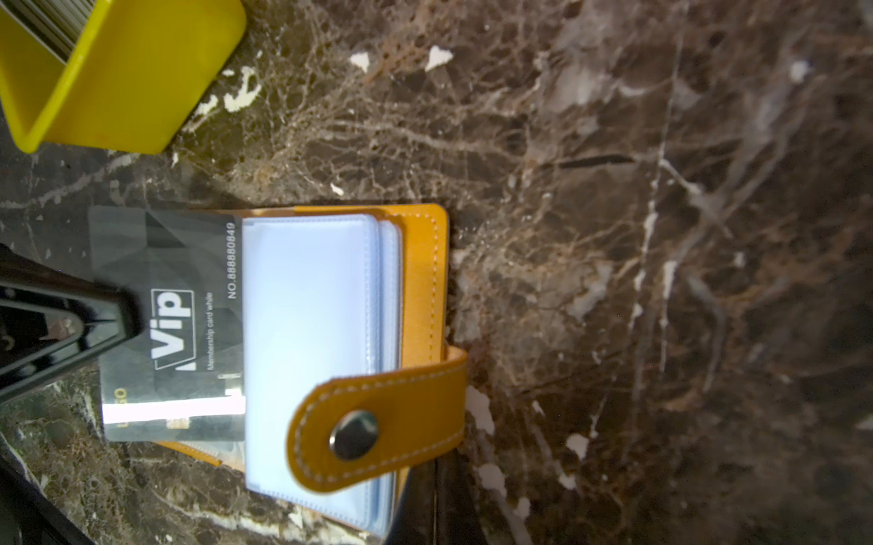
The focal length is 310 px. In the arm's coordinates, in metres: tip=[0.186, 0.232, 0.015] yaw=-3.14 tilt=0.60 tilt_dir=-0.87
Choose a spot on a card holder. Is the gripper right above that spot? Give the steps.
Card holder: at (421, 283)
Where the gripper would land: (437, 448)
Error right in the image ≈ -0.002 m
Error up in the image ≈ 0.050 m
Image right, in the arm's axes = (cos(yaw), sin(yaw)) = (cos(-3.14), sin(-3.14)) = (-1.000, -0.002)
Image up, in the arm's axes = (-sin(yaw), cos(yaw)) = (0.002, -1.000)
Move = error right × image right + error up × image up = -0.002 × (-1.000, -0.002) + 0.050 × (0.002, -1.000) = (0.002, -0.050) m
Goal = tip + move = (0.186, 0.232) + (0.002, -0.050) = (0.188, 0.182) m
Length of the move = √(0.002² + (-0.050)²) = 0.050 m
Lined up (within 0.02 m)? 0.050 ≥ 0.02, so no
